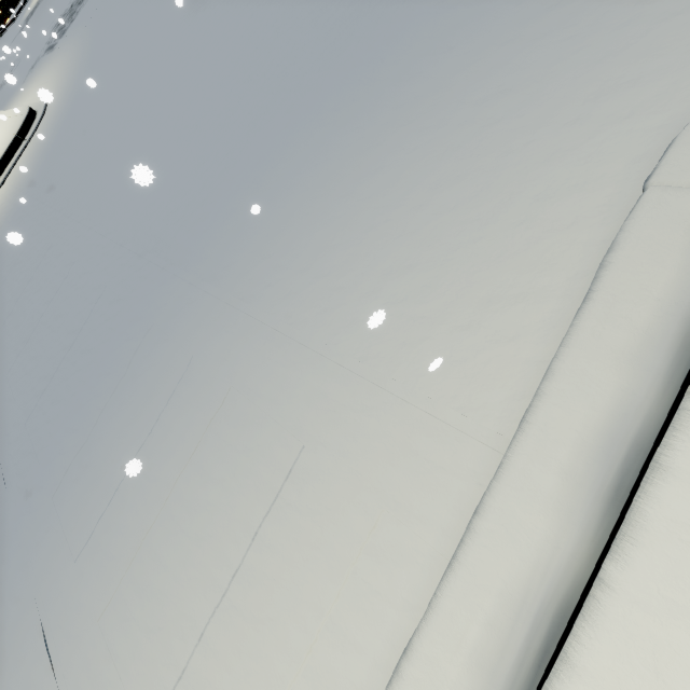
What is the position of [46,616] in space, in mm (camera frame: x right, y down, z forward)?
(-2363, 2149, 2734)

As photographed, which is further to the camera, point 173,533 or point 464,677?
point 173,533

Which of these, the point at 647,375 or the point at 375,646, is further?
the point at 375,646

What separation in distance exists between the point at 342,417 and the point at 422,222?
1.29 metres

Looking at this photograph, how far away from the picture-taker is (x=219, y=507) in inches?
87.3

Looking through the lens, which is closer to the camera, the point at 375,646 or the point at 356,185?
the point at 375,646

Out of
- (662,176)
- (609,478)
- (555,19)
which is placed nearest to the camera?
(609,478)

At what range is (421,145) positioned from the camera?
237 centimetres

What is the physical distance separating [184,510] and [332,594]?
1.24m

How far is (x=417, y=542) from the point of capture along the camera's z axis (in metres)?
1.58

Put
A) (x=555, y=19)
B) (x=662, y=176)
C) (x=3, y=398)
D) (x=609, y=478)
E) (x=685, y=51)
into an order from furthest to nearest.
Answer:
1. (x=3, y=398)
2. (x=555, y=19)
3. (x=685, y=51)
4. (x=662, y=176)
5. (x=609, y=478)

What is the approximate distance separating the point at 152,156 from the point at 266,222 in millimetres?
3161

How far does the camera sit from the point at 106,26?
9945mm

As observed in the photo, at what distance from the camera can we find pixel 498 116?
2127mm

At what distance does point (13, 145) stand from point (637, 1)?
14.6 meters

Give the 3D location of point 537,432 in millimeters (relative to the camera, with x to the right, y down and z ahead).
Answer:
(792, 361, 1419)

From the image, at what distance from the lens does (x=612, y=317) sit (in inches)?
55.8

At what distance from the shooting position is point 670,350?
4.24 ft

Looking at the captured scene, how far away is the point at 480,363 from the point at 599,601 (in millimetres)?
951

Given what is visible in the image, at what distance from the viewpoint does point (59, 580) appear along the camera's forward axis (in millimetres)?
2787

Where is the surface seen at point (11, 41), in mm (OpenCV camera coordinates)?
(-30844, -28054, 31891)

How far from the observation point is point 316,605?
5.62ft

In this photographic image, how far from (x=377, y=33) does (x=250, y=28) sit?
2535 mm
